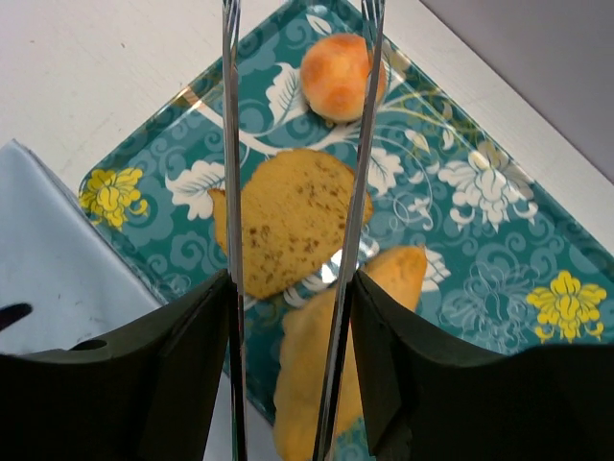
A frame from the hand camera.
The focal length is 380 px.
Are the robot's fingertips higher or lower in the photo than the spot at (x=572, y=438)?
higher

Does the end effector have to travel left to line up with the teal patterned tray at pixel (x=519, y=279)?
nope

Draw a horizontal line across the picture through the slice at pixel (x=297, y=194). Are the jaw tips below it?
yep

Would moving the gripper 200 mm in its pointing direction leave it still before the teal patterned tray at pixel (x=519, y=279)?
nope

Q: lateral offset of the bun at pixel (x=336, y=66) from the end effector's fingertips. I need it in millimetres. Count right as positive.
+26

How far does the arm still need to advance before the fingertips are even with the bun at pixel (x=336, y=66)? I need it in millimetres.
181

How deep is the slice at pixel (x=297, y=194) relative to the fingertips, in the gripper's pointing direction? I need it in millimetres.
111

